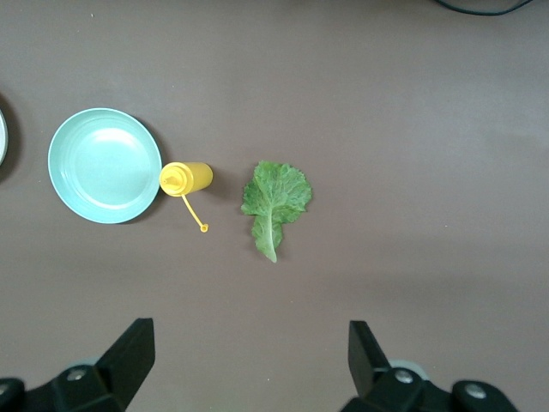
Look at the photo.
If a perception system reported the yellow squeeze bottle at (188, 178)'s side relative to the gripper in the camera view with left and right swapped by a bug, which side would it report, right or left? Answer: right
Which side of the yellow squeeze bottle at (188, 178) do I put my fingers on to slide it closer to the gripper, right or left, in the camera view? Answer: left
